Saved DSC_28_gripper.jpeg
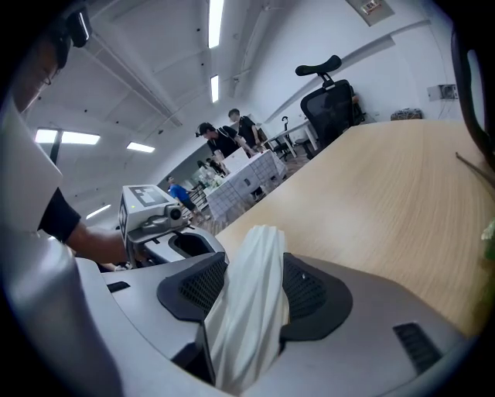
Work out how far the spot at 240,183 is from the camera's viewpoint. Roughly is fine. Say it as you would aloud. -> One hundred thirty-two centimetres.
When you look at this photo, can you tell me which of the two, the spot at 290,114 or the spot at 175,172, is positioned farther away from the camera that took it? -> The spot at 175,172.
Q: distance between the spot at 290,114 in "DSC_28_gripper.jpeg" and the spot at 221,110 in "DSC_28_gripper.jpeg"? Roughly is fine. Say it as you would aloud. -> Two hundred eighty-three centimetres.
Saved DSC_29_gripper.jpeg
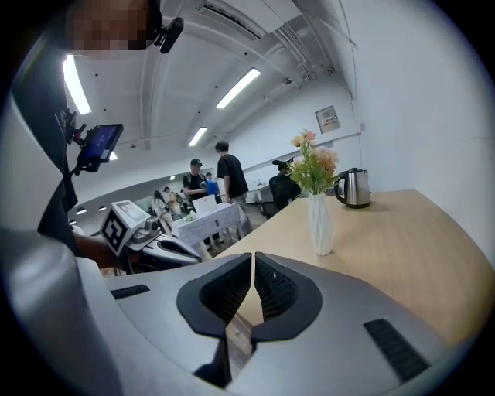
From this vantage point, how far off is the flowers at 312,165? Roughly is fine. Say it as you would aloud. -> Twenty-seven centimetres.
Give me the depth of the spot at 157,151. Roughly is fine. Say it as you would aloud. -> Three hundred seventy-nine centimetres.
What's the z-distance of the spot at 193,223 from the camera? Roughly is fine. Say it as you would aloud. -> One hundred thirty-three centimetres.
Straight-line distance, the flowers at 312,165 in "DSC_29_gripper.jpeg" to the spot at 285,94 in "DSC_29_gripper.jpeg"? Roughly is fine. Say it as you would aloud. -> Three hundred forty-three centimetres.
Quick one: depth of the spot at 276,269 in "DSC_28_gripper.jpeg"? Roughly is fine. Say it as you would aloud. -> Ten centimetres.
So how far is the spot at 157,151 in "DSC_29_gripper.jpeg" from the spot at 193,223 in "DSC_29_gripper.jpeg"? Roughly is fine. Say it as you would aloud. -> Four hundred fifty-six centimetres.
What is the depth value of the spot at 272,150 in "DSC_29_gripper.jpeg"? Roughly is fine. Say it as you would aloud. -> Three hundred twenty-seven centimetres.
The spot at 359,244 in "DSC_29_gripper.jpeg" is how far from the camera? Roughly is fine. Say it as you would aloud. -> Thirty-one centimetres.
